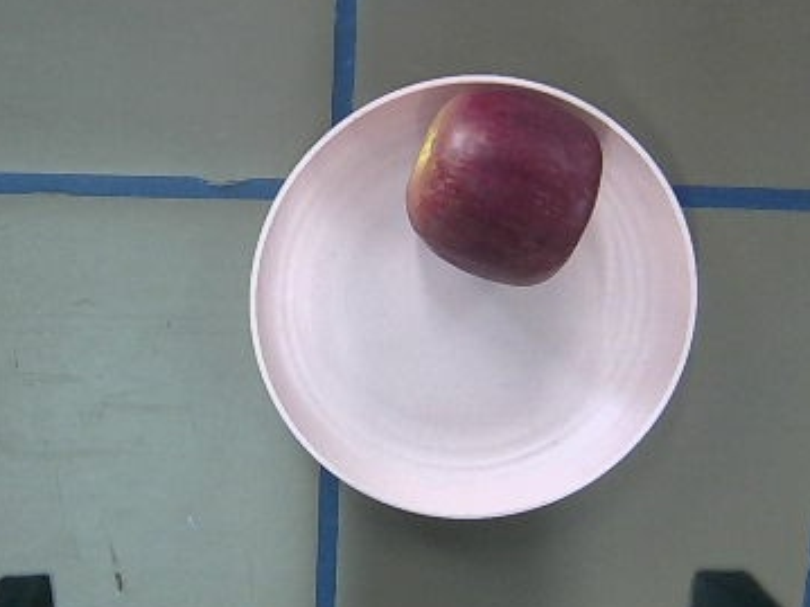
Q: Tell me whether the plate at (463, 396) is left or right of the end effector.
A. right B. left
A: A
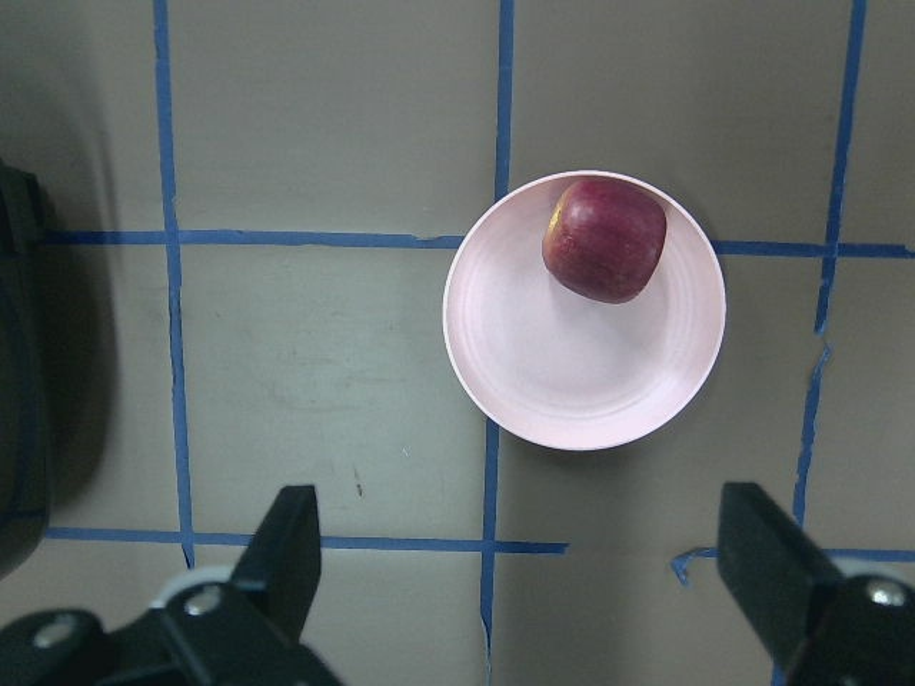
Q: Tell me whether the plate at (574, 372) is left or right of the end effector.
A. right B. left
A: A
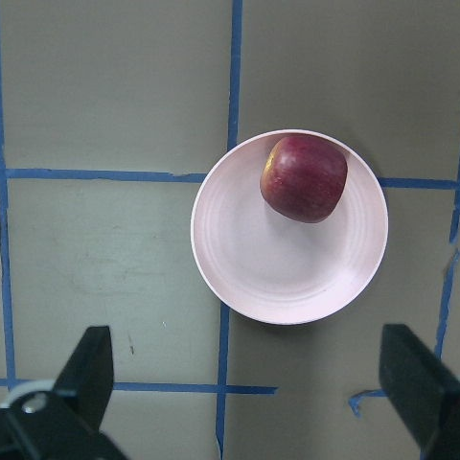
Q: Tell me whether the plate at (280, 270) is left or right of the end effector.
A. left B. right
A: B
